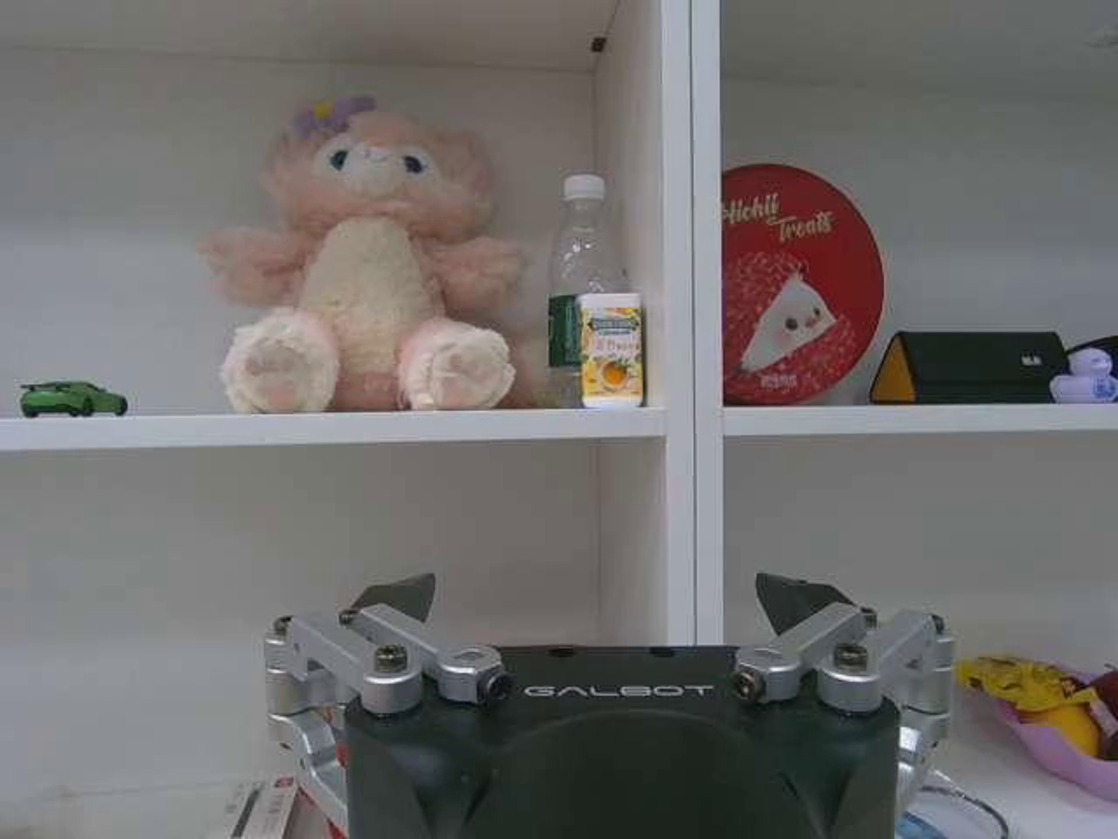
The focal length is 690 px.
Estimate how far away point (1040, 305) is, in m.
0.731
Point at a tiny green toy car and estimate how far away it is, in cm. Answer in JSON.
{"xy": [48, 397], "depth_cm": 44.5}
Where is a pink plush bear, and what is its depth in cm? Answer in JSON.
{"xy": [378, 263], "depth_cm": 52.5}
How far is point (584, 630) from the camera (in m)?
0.679
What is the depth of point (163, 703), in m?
0.630
